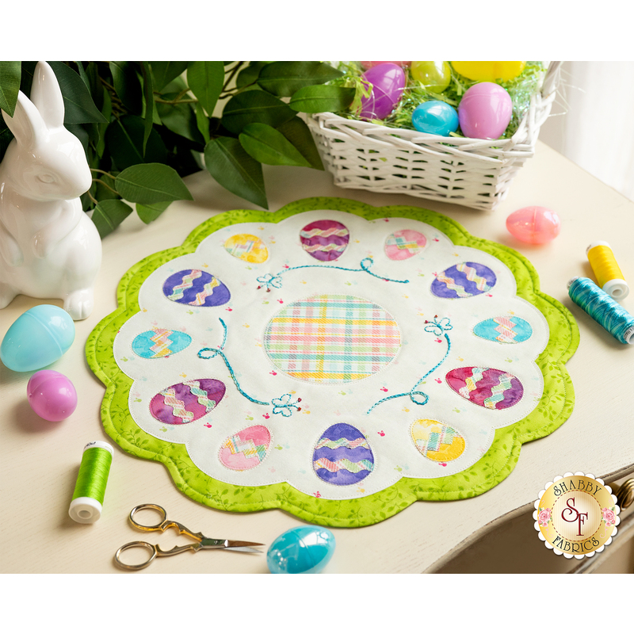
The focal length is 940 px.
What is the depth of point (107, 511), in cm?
73.2
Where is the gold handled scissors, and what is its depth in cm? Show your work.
Position in the image: (176, 548)
Opposite edges: (119, 548), (261, 544)
Apparent size = √((261 − 119)² + (548 − 544)²) = 142 px
Physical size ≈ 10.7 cm
Depth = focal length × physical size ÷ apparent size = 940 × 10.7 ÷ 142 = 70.8 cm
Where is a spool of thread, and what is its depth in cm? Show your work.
Position in the image: (91, 483)
Opposite edges: (82, 523), (101, 442)
Apparent size = √((101 − 82)² + (523 − 442)²) = 83 px
Physical size ≈ 6.4 cm
Depth = focal length × physical size ÷ apparent size = 940 × 6.4 ÷ 83 = 72.5 cm
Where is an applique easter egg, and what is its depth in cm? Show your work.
Position in the image: (486, 387)
Opposite edges: (444, 377), (522, 395)
Apparent size = √((522 − 444)² + (395 − 377)²) = 80 px
Physical size ≈ 6.8 cm
Depth = focal length × physical size ÷ apparent size = 940 × 6.8 ÷ 80 = 79.9 cm
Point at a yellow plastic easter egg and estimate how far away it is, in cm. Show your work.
Position in the image: (489, 70)
Opposite edges: (453, 68), (522, 70)
Apparent size = √((522 − 453)² + (70 − 68)²) = 69 px
Physical size ≈ 7.0 cm
Depth = focal length × physical size ÷ apparent size = 940 × 7.0 ÷ 69 = 95.4 cm
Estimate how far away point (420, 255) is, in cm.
93.0
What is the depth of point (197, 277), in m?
0.91
